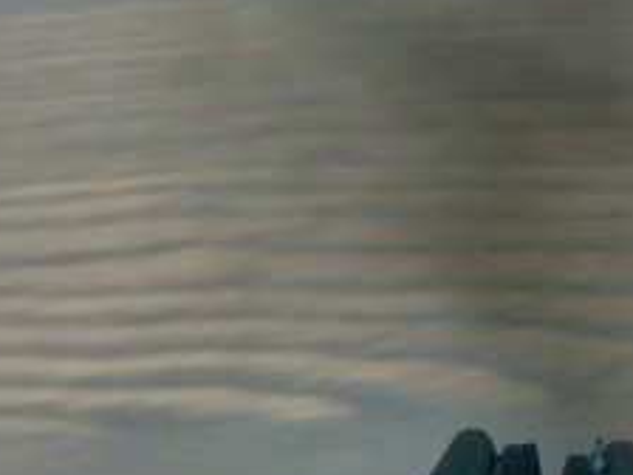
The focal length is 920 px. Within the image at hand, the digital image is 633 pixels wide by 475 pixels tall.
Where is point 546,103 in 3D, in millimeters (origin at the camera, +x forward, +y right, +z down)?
(286, 74, -43)

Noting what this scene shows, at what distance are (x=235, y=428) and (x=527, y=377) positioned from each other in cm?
8.9

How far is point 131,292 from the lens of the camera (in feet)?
1.03

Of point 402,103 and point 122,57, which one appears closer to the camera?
point 402,103

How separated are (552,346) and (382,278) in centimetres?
5.6

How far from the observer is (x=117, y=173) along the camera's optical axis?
0.32 metres

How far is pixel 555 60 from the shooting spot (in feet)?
0.95

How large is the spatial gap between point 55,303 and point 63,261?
0.044ft

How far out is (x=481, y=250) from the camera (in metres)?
0.28

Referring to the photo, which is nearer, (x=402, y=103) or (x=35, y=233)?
(x=402, y=103)

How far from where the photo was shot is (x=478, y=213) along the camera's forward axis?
0.28m

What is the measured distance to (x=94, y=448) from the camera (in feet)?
1.00

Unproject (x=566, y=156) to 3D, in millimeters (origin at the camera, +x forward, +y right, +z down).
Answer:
(281, 78, -25)

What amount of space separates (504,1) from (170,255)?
13.6 centimetres

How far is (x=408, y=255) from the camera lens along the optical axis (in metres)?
0.29

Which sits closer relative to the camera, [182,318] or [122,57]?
[182,318]

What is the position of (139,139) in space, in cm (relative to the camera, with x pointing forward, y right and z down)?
(32.5, -5.5, -3.3)

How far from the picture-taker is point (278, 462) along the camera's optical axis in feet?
0.94

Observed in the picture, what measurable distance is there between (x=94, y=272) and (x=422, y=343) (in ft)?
0.36

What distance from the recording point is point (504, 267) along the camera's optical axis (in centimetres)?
28.0

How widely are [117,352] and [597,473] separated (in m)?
0.24
